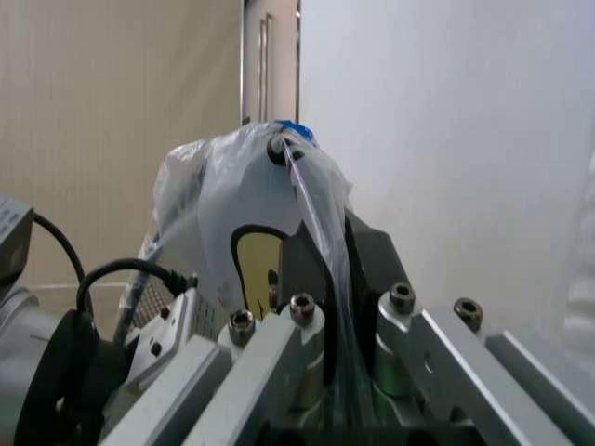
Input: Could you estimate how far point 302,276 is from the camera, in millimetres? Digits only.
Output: 103
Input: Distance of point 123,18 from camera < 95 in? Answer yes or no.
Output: yes
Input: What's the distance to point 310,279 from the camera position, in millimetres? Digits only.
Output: 102
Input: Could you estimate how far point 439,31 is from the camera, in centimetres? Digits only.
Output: 50.2
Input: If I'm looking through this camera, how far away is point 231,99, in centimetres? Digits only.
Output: 188.7
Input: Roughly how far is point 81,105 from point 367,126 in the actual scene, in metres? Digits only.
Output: 1.598
